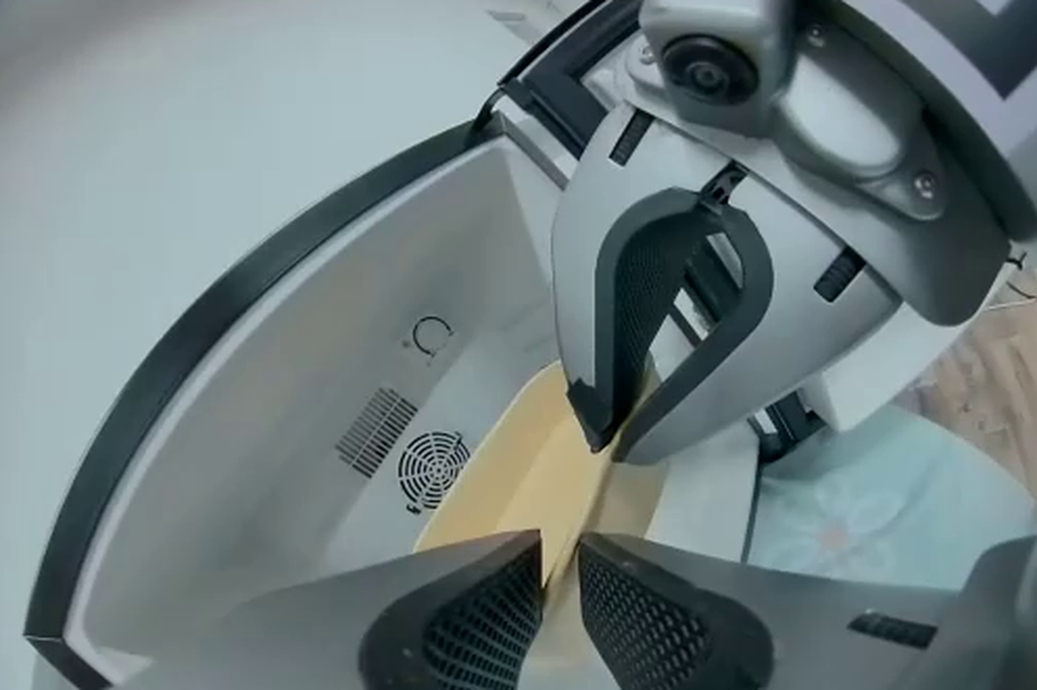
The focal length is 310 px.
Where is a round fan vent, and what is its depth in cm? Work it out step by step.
Pixel: (432, 459)
Edge pixels: (408, 497), (451, 432)
Span in pixels = sqrt((451 - 408)^2 + (497 - 432)^2) = 78 px
True span ≈ 8.1 cm
Depth = focal length * true span / span in pixels = 310 * 8.1 / 78 = 32.2 cm
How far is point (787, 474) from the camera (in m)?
0.321
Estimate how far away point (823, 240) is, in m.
0.074
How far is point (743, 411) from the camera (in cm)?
10.2
